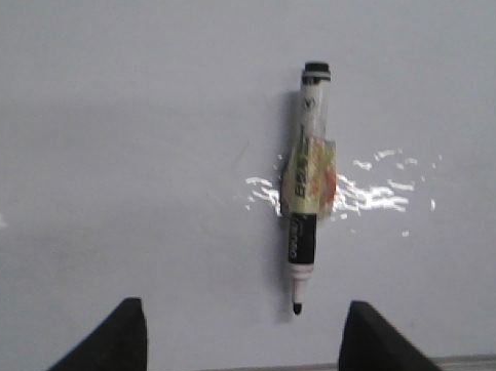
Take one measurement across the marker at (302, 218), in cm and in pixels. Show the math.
True size ~ 13.3 cm
Opposite edges: (294, 311), (316, 61)
Size in the image = sqrt((316 - 294)**2 + (311 - 61)**2) = 251 px
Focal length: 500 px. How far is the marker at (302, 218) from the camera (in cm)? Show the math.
Distance = focal length * true size / size in the image = 500 * 13.3 / 251 = 26.5 cm
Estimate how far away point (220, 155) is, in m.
0.284
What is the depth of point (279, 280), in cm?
29.0
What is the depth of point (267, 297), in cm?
29.0
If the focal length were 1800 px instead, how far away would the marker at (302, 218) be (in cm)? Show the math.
Distance = focal length * true size / size in the image = 1800 * 13.3 / 251 = 95.4 cm
